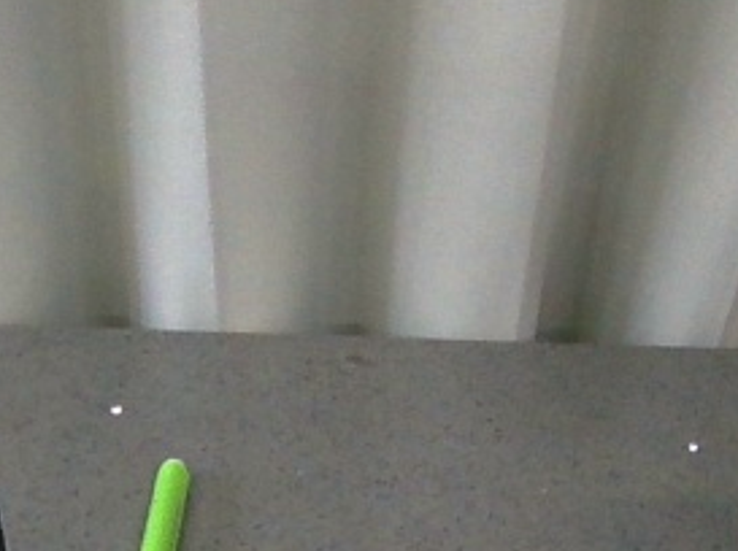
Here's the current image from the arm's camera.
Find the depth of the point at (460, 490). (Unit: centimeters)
53.5
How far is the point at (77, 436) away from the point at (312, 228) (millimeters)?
184
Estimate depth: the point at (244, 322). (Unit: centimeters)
65.3
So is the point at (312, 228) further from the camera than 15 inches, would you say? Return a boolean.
true
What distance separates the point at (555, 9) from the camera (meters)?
0.550
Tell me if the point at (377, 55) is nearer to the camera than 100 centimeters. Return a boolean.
true
